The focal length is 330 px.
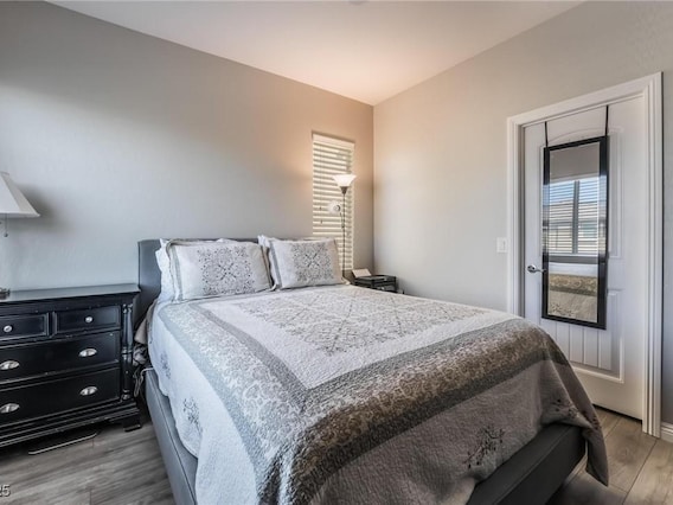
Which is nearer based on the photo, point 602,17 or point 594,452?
point 594,452

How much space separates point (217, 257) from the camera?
2322 millimetres

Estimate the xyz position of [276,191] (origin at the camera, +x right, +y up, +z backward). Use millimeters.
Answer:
(-600, 603, -3224)

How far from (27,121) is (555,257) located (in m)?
3.86

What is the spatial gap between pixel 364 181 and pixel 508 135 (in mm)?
1611

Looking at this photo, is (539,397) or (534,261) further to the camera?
(534,261)

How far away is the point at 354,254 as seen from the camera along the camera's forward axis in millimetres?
3891

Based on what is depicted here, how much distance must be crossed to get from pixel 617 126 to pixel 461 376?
7.35 feet

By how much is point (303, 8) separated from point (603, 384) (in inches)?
133

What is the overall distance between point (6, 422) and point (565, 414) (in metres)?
2.81

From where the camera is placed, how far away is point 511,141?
2770mm

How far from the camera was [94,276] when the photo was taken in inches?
90.6

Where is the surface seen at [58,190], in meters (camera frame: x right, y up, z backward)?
(-1.92, 0.43, -2.18)

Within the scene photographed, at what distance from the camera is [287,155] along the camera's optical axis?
10.8ft

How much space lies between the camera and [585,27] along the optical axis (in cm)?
237

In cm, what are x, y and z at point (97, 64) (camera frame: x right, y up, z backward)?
(-175, 137, -232)

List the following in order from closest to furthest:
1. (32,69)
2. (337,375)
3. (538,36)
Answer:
(337,375) < (32,69) < (538,36)

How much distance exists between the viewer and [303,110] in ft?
11.2

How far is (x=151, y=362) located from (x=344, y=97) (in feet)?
10.6

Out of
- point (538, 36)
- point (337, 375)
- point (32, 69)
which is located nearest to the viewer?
point (337, 375)

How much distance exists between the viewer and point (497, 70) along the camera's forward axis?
2.86 metres

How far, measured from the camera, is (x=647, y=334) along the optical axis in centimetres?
214
